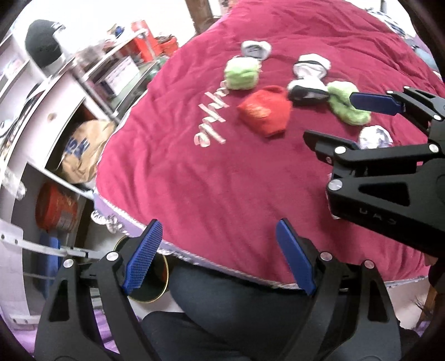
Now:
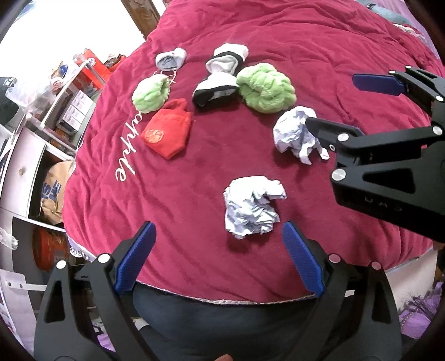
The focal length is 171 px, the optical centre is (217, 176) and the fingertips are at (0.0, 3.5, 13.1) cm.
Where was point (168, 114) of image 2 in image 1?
[271, 96]
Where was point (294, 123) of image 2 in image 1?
[376, 137]
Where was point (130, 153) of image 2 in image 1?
[216, 122]
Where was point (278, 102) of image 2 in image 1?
[361, 118]
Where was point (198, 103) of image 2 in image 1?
[294, 96]
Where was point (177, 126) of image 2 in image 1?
[282, 109]
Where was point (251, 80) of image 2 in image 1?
[343, 93]
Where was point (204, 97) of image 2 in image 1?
[301, 93]
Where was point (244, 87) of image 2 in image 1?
[333, 97]
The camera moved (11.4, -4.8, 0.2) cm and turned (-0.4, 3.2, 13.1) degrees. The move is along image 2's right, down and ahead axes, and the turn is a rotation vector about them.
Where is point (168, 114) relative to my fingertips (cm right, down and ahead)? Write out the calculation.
In image 1: (271, 96)
Lens distortion: too large to triangulate
Depth ≈ 23.7 cm
Right of the camera ≈ -7.3 cm
Down from the camera ≈ -9.3 cm
Offset = (right, down, depth) − fingertips = (-7.3, -9.3, 23.7) − (0.0, 3.5, 13.1) = (-7.3, -12.8, 10.6) cm
Between the fingers? no
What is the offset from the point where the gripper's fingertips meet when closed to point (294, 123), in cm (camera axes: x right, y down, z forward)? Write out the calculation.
In image 1: (376, 137)
Lens distortion: too large to triangulate
Depth ≈ 17.2 cm
Right of the camera ≈ 8.7 cm
Down from the camera ≈ -6.0 cm
Offset = (right, down, depth) − fingertips = (8.7, -6.0, 17.2) − (0.0, 3.5, 13.1) = (8.7, -9.5, 4.1) cm
Between the fingers? no
